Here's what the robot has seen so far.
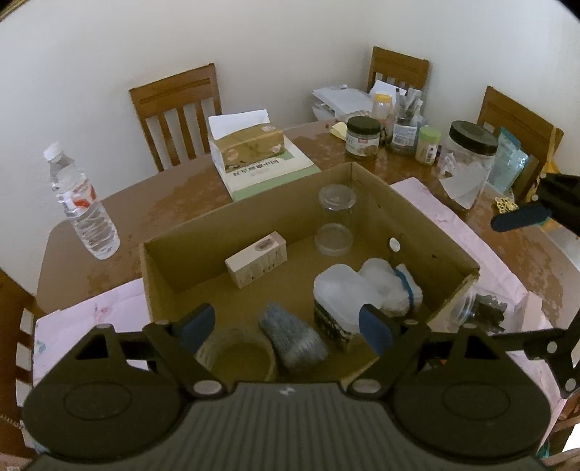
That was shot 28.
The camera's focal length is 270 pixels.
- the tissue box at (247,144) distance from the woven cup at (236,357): 373 mm.
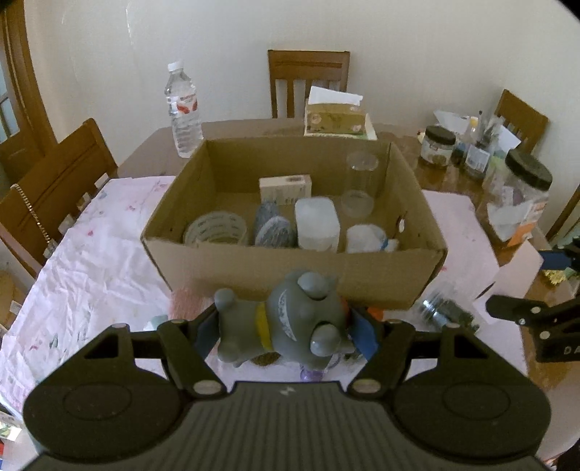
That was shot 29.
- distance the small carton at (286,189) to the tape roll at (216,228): 120 mm.
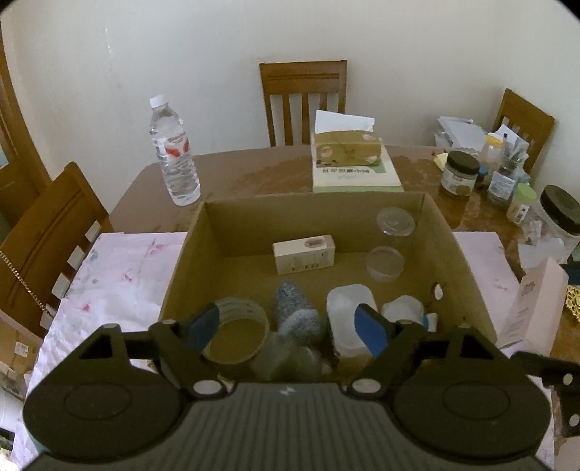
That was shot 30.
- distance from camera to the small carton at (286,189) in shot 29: 401 mm.
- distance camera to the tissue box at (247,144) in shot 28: 482 mm.
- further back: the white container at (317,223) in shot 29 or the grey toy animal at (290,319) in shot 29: The white container.
